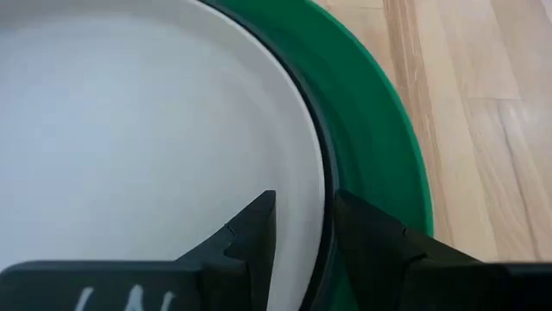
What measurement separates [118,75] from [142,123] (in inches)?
1.18

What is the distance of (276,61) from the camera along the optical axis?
5.29 inches

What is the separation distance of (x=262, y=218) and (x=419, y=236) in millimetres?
41

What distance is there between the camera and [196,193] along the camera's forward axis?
5.30 inches

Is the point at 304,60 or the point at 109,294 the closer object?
the point at 109,294

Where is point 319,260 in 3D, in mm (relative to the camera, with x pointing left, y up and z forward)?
(-17, -42, 115)

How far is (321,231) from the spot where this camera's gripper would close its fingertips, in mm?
16

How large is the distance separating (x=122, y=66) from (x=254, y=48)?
7.1 centimetres

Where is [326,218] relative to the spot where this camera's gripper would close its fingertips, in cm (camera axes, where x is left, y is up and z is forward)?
(-1.0, -0.6, 0.9)

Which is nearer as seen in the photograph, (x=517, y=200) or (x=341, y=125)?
(x=341, y=125)

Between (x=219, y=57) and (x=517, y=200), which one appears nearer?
(x=219, y=57)

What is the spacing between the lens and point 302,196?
4.92 inches

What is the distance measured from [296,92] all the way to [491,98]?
16.0cm

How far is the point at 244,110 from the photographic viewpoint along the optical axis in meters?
0.141

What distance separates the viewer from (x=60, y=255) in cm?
12.2

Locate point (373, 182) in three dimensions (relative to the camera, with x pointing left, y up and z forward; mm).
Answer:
(-42, -11, 123)

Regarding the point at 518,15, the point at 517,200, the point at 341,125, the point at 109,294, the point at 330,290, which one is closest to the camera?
the point at 109,294

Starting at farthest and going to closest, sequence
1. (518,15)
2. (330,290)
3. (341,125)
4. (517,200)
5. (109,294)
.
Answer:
(518,15) > (517,200) > (341,125) > (330,290) > (109,294)

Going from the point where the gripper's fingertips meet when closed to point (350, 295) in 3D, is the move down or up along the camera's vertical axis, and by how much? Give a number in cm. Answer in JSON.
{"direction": "down", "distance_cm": 3.5}

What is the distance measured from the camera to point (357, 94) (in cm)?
13.0

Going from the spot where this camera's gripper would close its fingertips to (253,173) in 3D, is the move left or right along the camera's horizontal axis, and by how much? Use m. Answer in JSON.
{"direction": "left", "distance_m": 0.022}

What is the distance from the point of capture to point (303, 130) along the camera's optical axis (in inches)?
5.08

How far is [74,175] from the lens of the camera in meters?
0.134

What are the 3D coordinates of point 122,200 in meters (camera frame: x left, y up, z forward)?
(0.075, -0.020, 0.133)

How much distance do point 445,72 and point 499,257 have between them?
0.127 metres

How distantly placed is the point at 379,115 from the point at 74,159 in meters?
0.147

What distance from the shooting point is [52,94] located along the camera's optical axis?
0.141m
